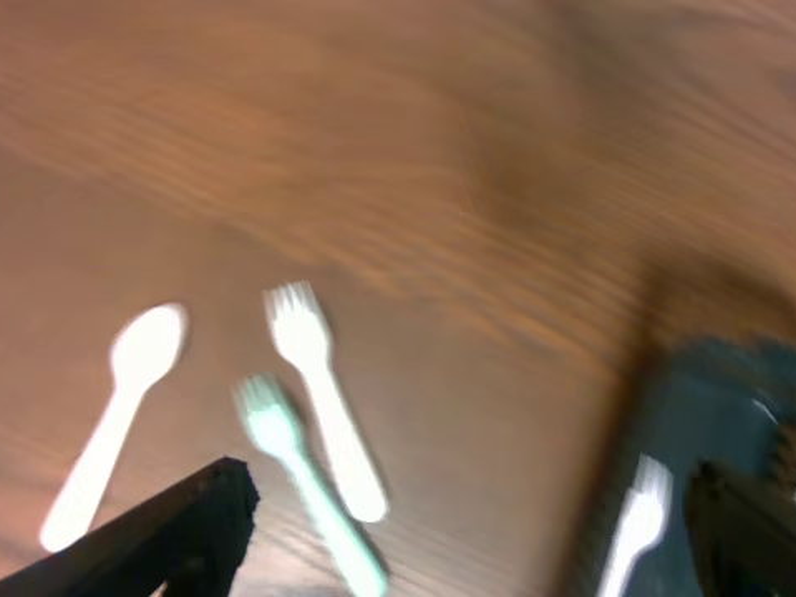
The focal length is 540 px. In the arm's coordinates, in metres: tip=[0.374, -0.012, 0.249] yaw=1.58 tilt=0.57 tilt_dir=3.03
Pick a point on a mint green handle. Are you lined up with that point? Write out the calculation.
Mint green handle: pixel (357, 563)
Where the gripper would land: (431, 395)
Offset right in the picture ≈ -0.045 m
Offset up in the picture ≈ -0.105 m
Picture right, in the arm's axes = (cos(yaw), sin(yaw)) = (cos(1.58), sin(1.58)) = (-0.009, 1.000)
Picture up, in the arm's axes = (-sin(yaw), cos(yaw)) = (-1.000, -0.009)
Move = offset right × picture right + offset up × picture up = -0.045 × (-0.009, 1.000) + (-0.105) × (-1.000, -0.009) = (0.105, -0.044) m
Goal = tip + move = (0.374, -0.012) + (0.105, -0.044) = (0.479, -0.056) m
Distance to move = √(0.105² + (-0.044)²) = 0.114 m
Lined up (within 0.02 m)? 0.114 ≥ 0.02, so no
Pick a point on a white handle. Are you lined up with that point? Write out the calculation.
White handle: pixel (362, 491)
Where the gripper would land: (431, 395)
Offset right in the picture ≈ -0.043 m
Offset up in the picture ≈ -0.061 m
Picture right, in the arm's axes = (cos(yaw), sin(yaw)) = (cos(1.58), sin(1.58)) = (-0.009, 1.000)
Picture up, in the arm's axes = (-sin(yaw), cos(yaw)) = (-1.000, -0.009)
Move = offset right × picture right + offset up × picture up = -0.043 × (-0.009, 1.000) + (-0.061) × (-1.000, -0.009) = (0.061, -0.042) m
Goal = tip + move = (0.374, -0.012) + (0.061, -0.042) = (0.435, -0.054) m
Distance to move = √(0.061² + (-0.042)²) = 0.074 m
Lined up (within 0.02 m)? 0.074 ≥ 0.02, so no
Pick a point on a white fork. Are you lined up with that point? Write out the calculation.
White fork: pixel (296, 317)
Where the gripper would land: (431, 395)
Offset right in the picture ≈ -0.089 m
Offset up in the picture ≈ 0.049 m
Picture right, in the arm's axes = (cos(yaw), sin(yaw)) = (cos(1.58), sin(1.58)) = (-0.009, 1.000)
Picture up, in the arm's axes = (-sin(yaw), cos(yaw)) = (-1.000, -0.009)
Move = offset right × picture right + offset up × picture up = -0.089 × (-0.009, 1.000) + 0.049 × (-1.000, -0.009) = (-0.048, -0.089) m
Goal = tip + move = (0.374, -0.012) + (-0.048, -0.089) = (0.326, -0.101) m
Distance to move = √((-0.048)² + (-0.089)²) = 0.101 m
Lined up (within 0.02 m)? 0.101 ≥ 0.02, so no
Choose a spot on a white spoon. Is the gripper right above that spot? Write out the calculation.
White spoon: pixel (148, 342)
Where the gripper would land: (431, 395)
Offset right in the picture ≈ -0.182 m
Offset up in the picture ≈ 0.032 m
Picture right, in the arm's axes = (cos(yaw), sin(yaw)) = (cos(1.58), sin(1.58)) = (-0.009, 1.000)
Picture up, in the arm's axes = (-sin(yaw), cos(yaw)) = (-1.000, -0.009)
Move = offset right × picture right + offset up × picture up = -0.182 × (-0.009, 1.000) + 0.032 × (-1.000, -0.009) = (-0.030, -0.182) m
Goal = tip + move = (0.374, -0.012) + (-0.030, -0.182) = (0.344, -0.194) m
Distance to move = √((-0.030)² + (-0.182)²) = 0.184 m
Lined up (within 0.02 m)? 0.184 ≥ 0.02, so no
